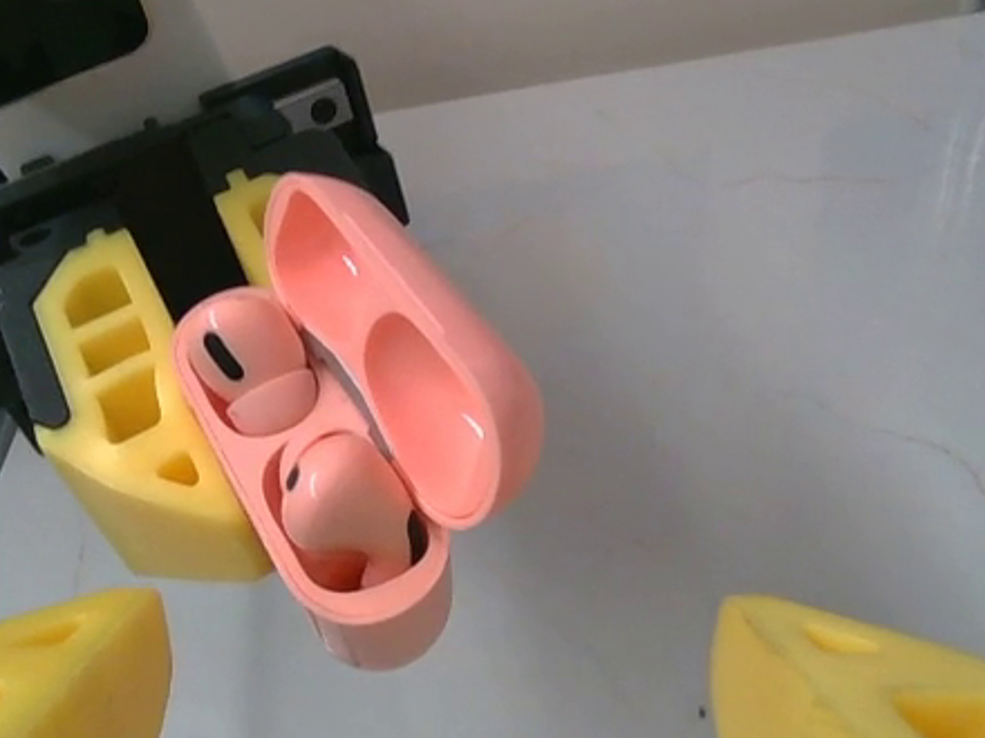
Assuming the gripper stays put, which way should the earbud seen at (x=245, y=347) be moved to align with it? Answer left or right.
right
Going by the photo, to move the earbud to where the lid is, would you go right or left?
right
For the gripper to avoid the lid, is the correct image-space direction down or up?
down
